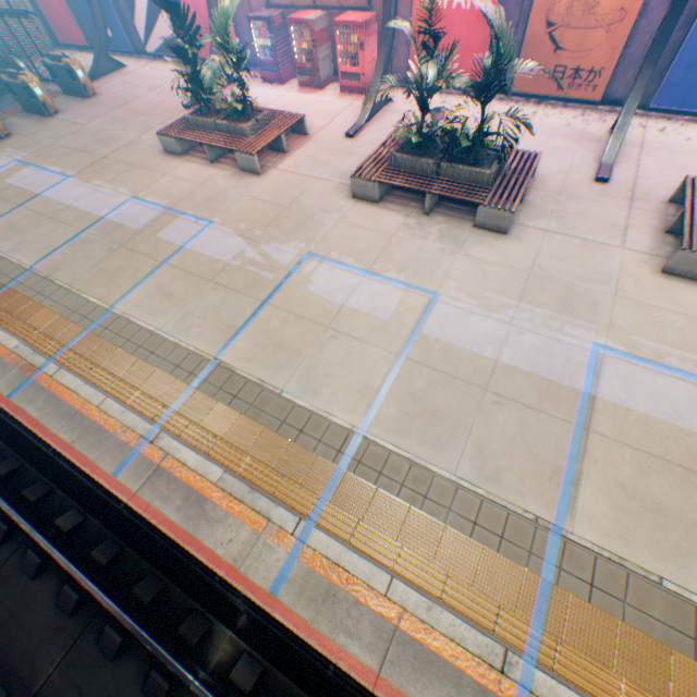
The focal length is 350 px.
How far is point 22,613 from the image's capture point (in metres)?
5.45

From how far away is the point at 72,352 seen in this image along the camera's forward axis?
6805 millimetres

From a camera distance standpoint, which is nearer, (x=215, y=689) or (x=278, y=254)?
(x=215, y=689)

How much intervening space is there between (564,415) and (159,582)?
6818mm

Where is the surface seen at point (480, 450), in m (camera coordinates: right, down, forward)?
(1.93, 1.49, 5.09)

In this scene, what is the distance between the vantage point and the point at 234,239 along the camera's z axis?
8.48 m

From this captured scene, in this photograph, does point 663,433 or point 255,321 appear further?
point 255,321

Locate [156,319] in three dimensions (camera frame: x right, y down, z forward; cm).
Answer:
(-393, -59, 712)

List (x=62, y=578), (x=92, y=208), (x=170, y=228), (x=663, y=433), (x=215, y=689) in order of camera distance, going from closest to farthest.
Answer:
1. (x=215, y=689)
2. (x=663, y=433)
3. (x=62, y=578)
4. (x=170, y=228)
5. (x=92, y=208)

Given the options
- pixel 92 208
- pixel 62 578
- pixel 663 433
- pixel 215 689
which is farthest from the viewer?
pixel 92 208

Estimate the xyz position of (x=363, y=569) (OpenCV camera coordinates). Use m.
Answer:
(0.18, 2.77, 4.38)

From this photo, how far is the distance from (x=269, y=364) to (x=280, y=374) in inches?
12.2

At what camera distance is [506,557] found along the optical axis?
4.34 m

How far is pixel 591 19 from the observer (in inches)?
369

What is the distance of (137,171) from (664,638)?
49.3ft

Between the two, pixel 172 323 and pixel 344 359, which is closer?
pixel 344 359

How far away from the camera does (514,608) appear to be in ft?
13.3

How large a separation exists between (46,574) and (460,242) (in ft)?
32.3

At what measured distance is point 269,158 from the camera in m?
10.7

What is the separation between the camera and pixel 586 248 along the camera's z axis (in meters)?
7.32

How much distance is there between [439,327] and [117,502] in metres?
6.36

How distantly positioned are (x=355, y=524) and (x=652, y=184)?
10320mm

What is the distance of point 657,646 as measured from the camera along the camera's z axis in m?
3.76
